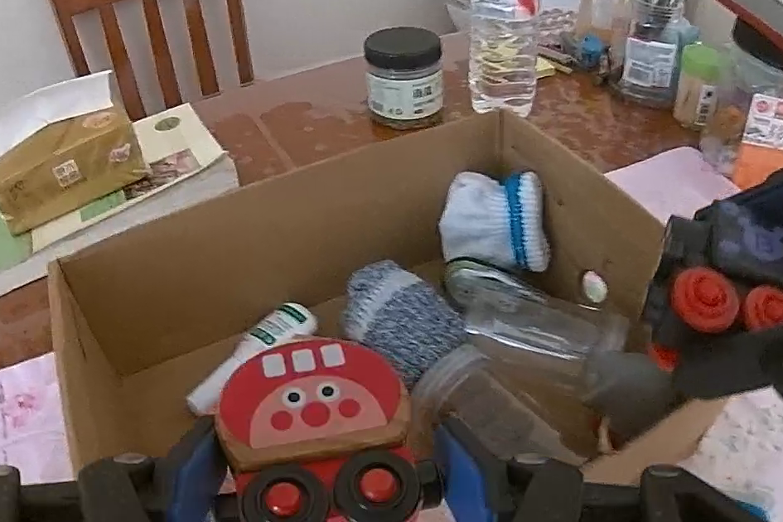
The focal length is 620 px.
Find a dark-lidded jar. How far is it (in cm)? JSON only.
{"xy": [403, 79], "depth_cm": 51.8}
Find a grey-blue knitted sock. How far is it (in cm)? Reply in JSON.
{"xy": [401, 320], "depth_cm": 34.1}
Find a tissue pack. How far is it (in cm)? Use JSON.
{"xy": [60, 162], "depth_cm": 45.1}
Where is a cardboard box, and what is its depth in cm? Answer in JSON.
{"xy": [273, 223], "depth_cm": 34.7}
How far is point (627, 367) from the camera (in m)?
0.258
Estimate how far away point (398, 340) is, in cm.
33.7
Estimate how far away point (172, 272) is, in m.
0.340
